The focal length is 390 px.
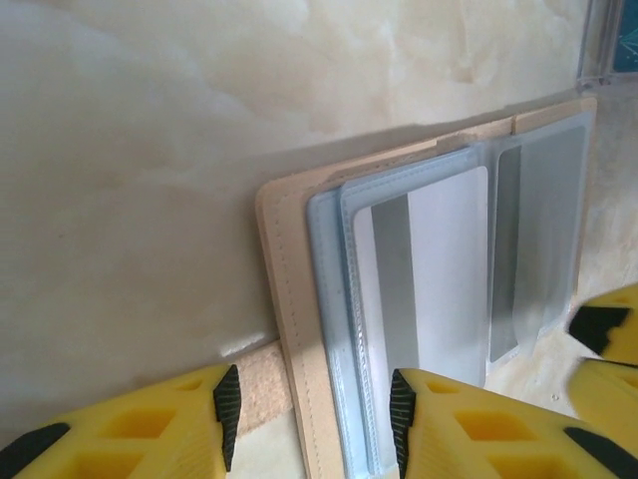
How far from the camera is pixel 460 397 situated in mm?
73

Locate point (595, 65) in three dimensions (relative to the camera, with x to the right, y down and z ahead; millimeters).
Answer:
(124, -77, 169)

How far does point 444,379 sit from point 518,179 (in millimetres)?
98

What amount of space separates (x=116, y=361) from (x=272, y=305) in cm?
3.7

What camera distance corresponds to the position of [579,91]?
16.6 centimetres

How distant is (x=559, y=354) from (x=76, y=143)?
0.247 metres

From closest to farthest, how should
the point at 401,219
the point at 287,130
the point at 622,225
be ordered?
the point at 287,130 → the point at 401,219 → the point at 622,225

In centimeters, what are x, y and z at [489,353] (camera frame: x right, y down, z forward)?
(7.4, 4.6, 16.2)

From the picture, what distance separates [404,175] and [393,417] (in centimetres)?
6.4

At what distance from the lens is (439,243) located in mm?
126

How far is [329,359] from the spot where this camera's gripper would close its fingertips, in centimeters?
1.9

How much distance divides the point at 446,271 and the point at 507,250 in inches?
1.49

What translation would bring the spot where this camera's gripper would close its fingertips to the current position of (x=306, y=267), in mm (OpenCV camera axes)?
(-2, -28, 9)

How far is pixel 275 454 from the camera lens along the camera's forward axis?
111mm

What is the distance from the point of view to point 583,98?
17.0cm

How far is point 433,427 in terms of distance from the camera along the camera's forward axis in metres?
0.065

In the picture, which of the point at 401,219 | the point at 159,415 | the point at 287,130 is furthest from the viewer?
the point at 401,219

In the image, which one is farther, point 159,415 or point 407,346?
point 407,346

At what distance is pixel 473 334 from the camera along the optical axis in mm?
150

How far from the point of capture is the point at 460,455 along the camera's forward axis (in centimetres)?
5.6

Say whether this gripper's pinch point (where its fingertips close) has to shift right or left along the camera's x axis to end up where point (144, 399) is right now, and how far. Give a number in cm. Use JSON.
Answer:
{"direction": "left", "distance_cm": 3.2}

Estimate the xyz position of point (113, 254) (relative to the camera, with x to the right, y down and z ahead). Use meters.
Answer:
(-0.039, 0.002, 0.075)

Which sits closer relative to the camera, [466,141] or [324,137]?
[324,137]

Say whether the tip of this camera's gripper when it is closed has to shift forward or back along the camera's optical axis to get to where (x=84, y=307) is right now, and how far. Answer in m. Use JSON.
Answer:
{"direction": "back", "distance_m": 0.019}

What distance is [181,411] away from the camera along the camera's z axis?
68 mm

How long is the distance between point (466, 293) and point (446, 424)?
0.279ft
